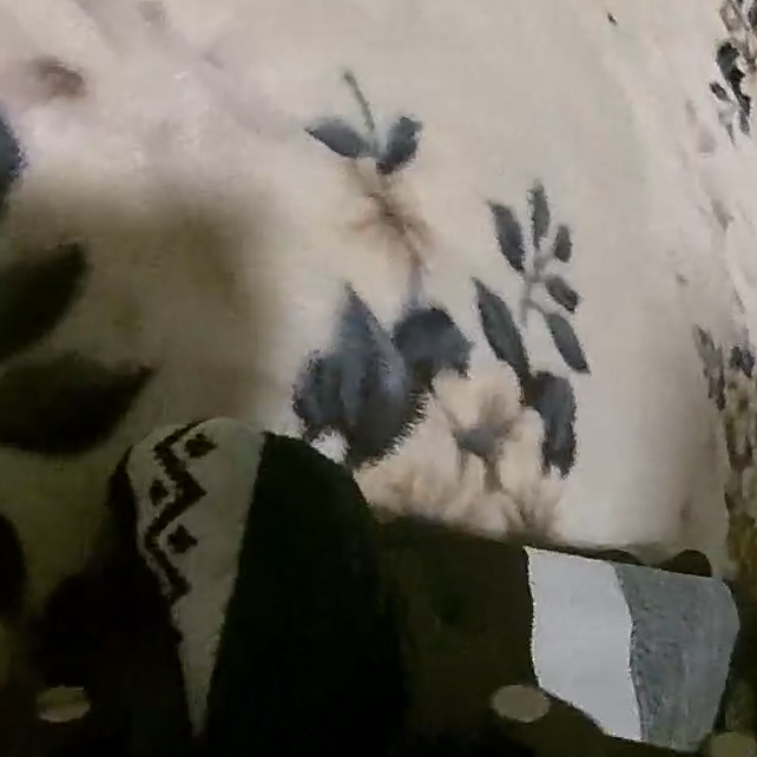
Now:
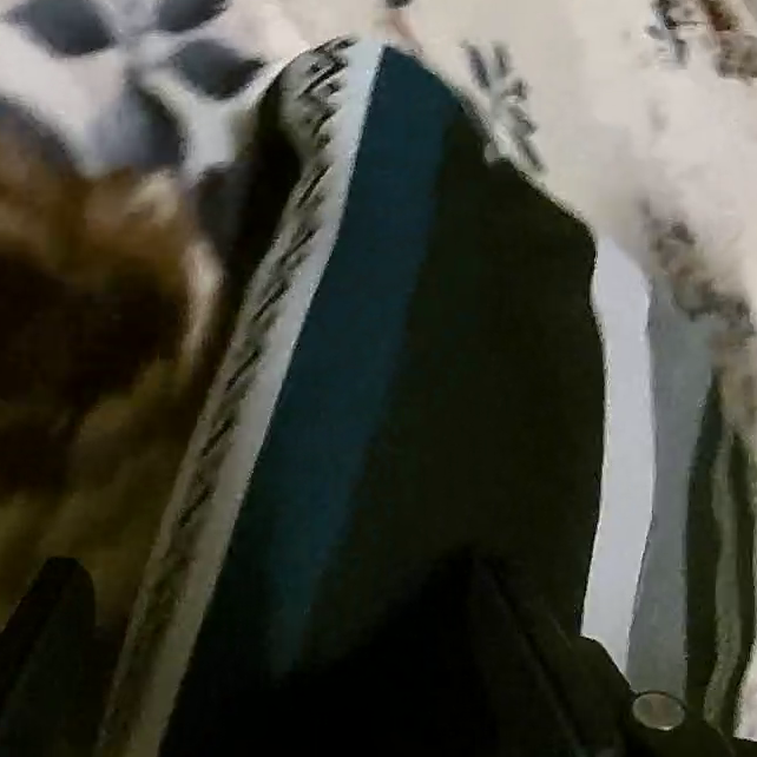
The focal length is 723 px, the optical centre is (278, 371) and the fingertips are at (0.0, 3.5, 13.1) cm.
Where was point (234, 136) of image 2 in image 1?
[90, 526]
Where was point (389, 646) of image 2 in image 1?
out of view
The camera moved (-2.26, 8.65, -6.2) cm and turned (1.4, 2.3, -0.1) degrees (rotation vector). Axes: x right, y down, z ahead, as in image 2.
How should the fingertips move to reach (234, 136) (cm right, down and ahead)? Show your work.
In image 1: (90, 526)
Lens distortion: small
Without the rotation = (90, 526) rotated by (-1.4, -2.3, 0.1) degrees = (57, 546)
Shift in y = 546 - 136 = 410 px
Pixels from centre = 546 - 371 = 175 px
Depth = (focal length * move down - pixels from centre * move ahead) / shift = (723 * 8.65 - 175 * (-6.2)) / 410 = (6253.95 - (-1085)) / 410 = 7338.95 / 410 = 17.9 cm
Right of the camera ~ -1.1 cm
Down from the camera ~ -6.1 cm
From the fingertips = (right, down, depth) - fingertips = (-1.1, -6.1, 17.9) - (0.0, 3.5, 13.1) = (-1.1, -9.6, 4.8) cm
Between the fingers? no
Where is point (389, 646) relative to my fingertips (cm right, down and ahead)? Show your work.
In image 1: out of view, so can't triangulate
Estimated depth ~ 11.4 cm
Right of the camera ~ 1.9 cm
Down from the camera ~ 4.6 cm
From the fingertips = (right, down, depth) - fingertips = (1.9, 4.6, 11.4) - (0.0, 3.5, 13.1) = (1.9, 1.1, -1.7) cm
Between the fingers? yes
